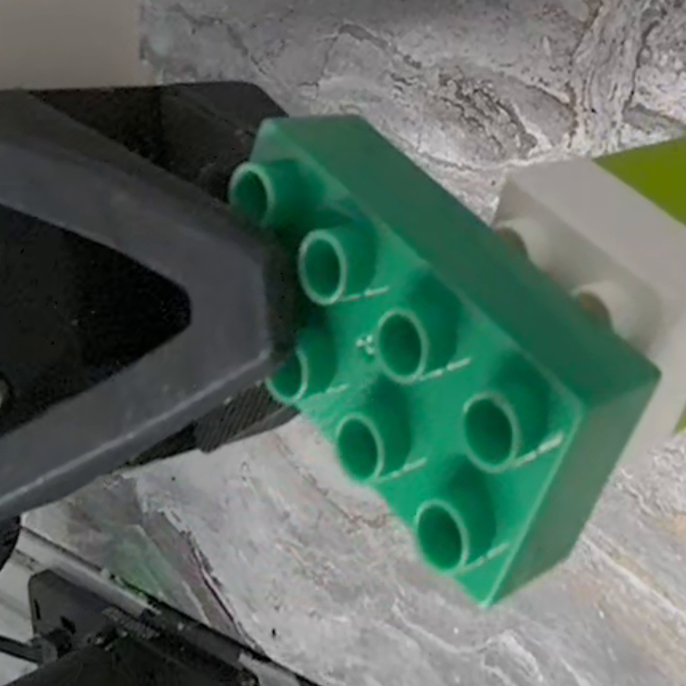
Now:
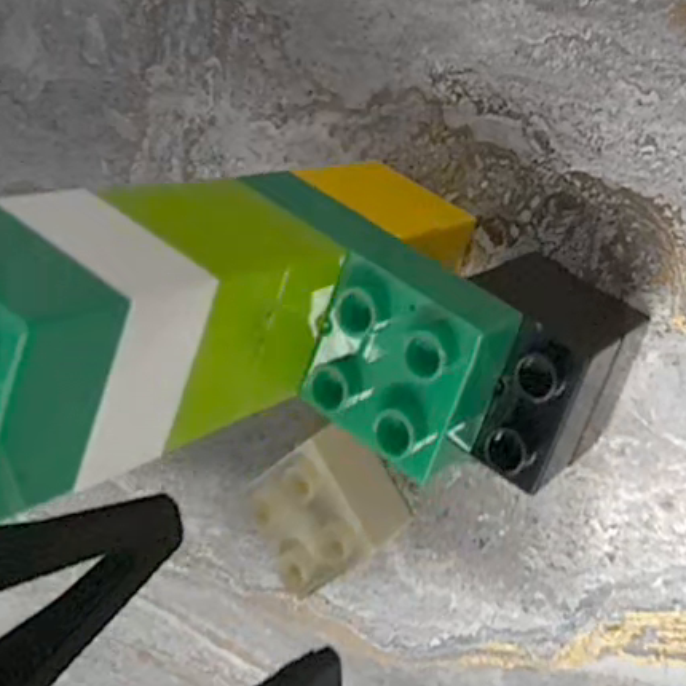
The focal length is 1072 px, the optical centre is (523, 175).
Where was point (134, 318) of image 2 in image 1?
moved
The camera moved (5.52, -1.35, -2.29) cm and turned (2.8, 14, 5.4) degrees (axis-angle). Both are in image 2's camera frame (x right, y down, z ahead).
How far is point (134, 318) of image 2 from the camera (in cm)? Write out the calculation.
In image 1: it moved, so can't triangulate
Depth ≈ 15.6 cm
